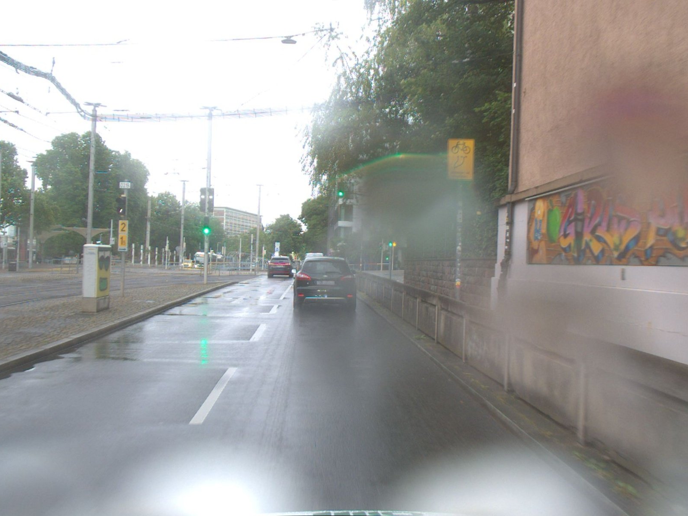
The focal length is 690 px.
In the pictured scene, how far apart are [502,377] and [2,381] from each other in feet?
19.8

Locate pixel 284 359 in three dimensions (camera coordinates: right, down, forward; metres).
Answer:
(-0.89, 1.45, 10.37)

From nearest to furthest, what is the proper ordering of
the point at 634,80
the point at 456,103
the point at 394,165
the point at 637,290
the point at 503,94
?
the point at 637,290
the point at 634,80
the point at 503,94
the point at 456,103
the point at 394,165

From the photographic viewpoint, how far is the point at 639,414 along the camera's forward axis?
4695 mm

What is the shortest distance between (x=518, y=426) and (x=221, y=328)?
30.6 feet

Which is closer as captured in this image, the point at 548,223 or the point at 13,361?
the point at 13,361

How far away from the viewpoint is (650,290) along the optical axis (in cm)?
874

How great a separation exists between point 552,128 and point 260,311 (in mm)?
9758

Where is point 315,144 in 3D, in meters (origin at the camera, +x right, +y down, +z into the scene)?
(-1.28, -4.82, 30.86)

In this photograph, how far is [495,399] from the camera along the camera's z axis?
287 inches

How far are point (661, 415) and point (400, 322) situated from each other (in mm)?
11373

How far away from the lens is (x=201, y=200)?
32.6 meters

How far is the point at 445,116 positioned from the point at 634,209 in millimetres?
14034

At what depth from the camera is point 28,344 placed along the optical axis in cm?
1089

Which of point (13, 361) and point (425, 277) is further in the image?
point (425, 277)

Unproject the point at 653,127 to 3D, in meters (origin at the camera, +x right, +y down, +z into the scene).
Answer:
(3.98, -1.60, 8.99)

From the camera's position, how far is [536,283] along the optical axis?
12899 millimetres

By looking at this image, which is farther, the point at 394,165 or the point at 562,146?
the point at 394,165

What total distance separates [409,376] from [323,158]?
23.2 meters

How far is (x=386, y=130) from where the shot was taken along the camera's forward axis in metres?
29.7

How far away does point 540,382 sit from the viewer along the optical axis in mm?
6677

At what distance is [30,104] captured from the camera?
19.2 meters

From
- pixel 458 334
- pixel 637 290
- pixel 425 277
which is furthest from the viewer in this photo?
pixel 425 277
